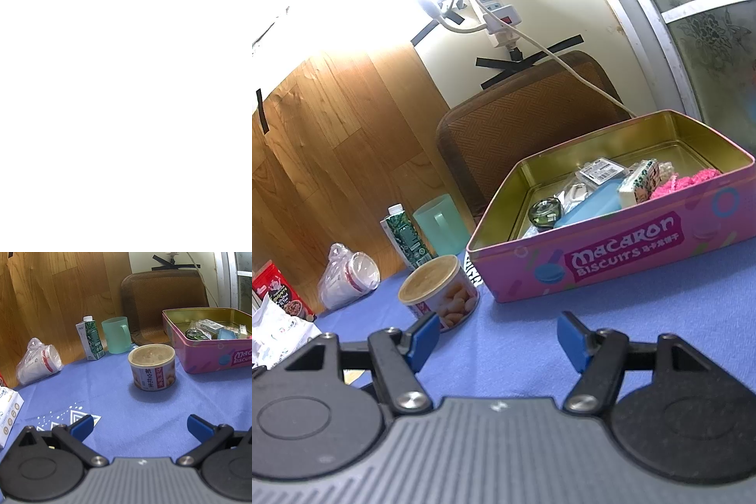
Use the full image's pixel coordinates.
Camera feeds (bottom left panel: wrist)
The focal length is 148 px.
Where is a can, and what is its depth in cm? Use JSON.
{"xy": [152, 366], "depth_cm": 22.8}
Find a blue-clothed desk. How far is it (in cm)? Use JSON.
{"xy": [209, 400], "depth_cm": 21.4}
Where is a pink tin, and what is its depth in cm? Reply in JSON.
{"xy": [225, 355], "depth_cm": 24.9}
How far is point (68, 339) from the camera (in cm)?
45.7
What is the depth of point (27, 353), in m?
0.364
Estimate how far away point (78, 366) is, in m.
0.408
